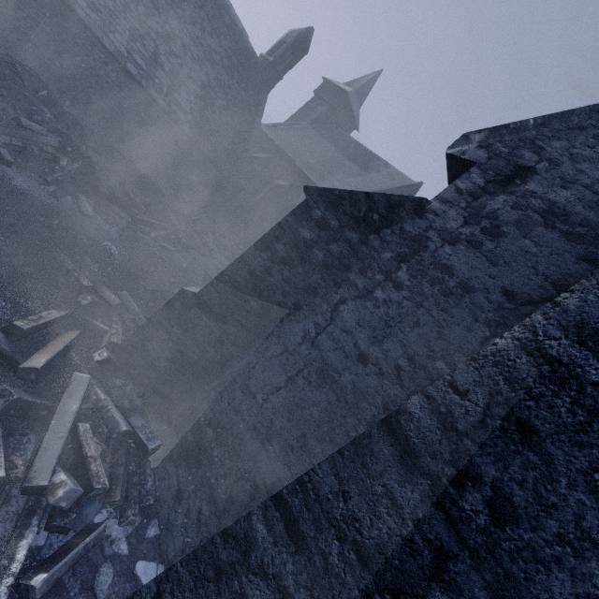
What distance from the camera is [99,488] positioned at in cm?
370

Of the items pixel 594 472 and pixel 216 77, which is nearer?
pixel 594 472

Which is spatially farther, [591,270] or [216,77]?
[216,77]

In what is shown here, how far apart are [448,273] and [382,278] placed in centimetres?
85

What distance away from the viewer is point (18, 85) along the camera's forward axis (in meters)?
8.48

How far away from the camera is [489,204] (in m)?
3.98

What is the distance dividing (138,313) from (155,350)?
198 centimetres

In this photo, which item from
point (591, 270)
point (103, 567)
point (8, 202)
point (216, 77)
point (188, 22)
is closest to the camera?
point (591, 270)

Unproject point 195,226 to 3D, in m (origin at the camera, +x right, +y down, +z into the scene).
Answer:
(-5.00, -3.48, 14.36)

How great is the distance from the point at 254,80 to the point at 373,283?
2112 cm

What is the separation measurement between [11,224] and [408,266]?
7.09 meters

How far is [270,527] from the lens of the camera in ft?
4.33

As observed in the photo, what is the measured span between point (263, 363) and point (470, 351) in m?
2.82

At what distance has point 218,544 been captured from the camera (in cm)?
139

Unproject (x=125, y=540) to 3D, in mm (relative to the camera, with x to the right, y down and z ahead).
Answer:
(-2313, 3211, 3990)

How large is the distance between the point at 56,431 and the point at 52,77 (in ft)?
48.5

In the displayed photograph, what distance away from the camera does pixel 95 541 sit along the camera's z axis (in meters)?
3.55

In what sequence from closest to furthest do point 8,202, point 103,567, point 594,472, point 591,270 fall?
point 594,472 < point 591,270 < point 103,567 < point 8,202

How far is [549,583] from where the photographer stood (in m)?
0.91

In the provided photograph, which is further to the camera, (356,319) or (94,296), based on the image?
(94,296)

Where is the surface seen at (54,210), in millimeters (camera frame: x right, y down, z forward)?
(-5564, -2032, 6809)

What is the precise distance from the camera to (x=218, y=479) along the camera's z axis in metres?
4.23

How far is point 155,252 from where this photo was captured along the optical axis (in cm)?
997
